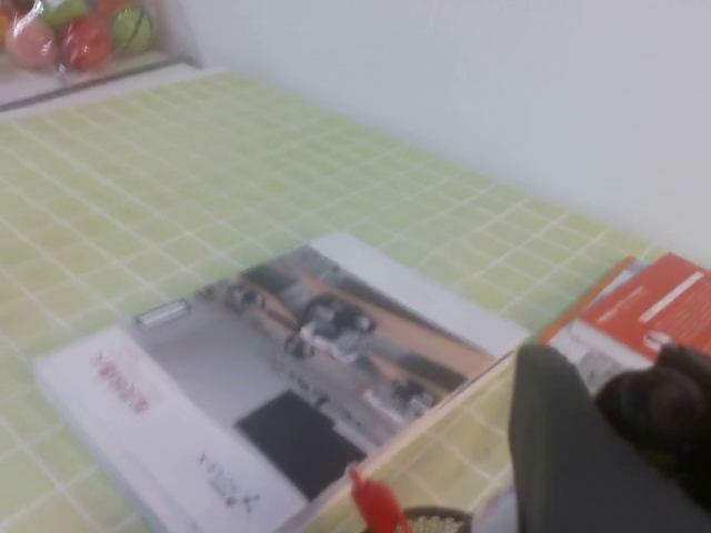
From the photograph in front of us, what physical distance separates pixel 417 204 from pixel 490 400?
0.32 meters

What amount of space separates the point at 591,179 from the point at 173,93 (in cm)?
64.3

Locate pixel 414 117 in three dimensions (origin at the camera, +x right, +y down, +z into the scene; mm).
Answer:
(93, -214, 916)

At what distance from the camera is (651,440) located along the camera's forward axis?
0.11 meters

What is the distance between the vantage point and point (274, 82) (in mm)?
1104

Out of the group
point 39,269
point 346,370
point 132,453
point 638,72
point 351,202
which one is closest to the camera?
point 132,453

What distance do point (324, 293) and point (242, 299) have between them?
0.07 m

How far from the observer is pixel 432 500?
430 millimetres

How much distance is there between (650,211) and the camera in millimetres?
730

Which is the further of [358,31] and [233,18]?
[233,18]

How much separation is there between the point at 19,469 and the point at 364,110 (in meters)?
0.70

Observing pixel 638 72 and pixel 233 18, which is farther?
pixel 233 18

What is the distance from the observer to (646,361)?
108mm

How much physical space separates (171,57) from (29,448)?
94.5 cm

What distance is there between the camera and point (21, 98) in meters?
1.01

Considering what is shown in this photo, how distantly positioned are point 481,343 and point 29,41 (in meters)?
0.96

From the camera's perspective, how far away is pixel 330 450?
1.375 feet

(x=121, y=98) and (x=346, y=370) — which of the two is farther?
(x=121, y=98)

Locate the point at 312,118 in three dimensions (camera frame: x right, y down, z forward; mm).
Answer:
(-51, -232, 1001)

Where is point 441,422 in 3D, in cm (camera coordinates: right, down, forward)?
(6.8, 10.8, 48.6)

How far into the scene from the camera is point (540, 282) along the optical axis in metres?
0.66

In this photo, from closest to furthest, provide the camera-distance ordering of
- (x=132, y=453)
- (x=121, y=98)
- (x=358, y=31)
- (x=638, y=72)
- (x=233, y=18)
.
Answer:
(x=132, y=453) < (x=638, y=72) < (x=358, y=31) < (x=121, y=98) < (x=233, y=18)

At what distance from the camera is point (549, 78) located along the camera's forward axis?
74.6 cm
